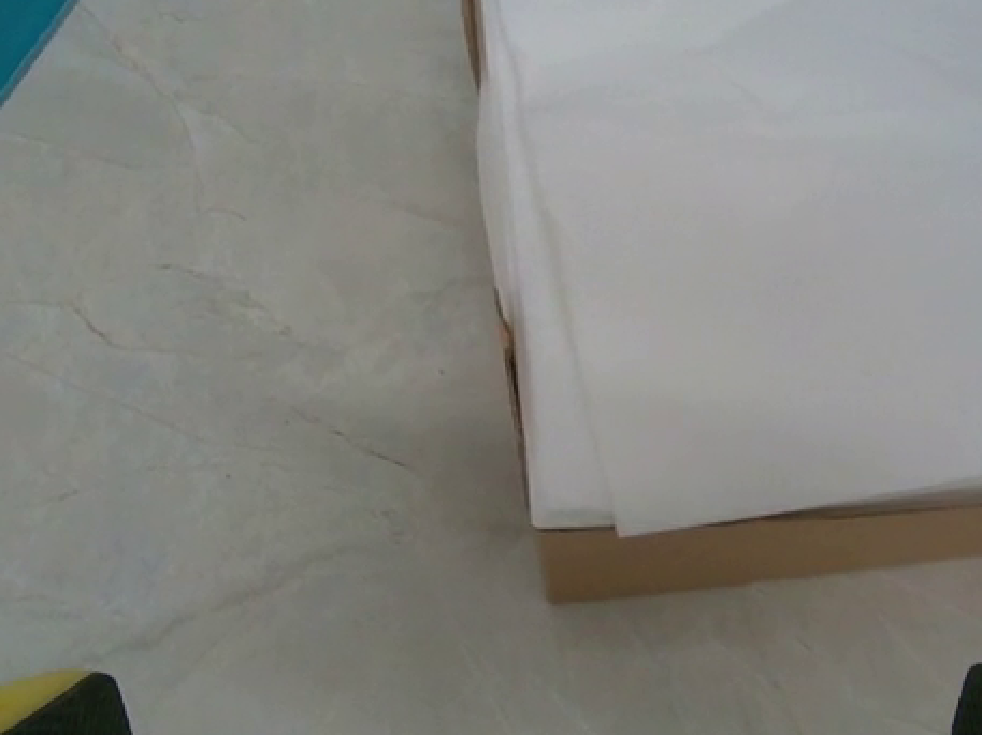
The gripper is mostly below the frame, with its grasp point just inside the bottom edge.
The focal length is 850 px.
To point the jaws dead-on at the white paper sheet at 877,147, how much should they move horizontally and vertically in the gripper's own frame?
8.0 cm to the right / 3.9 cm up

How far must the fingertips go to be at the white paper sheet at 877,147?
roughly 16.0 cm

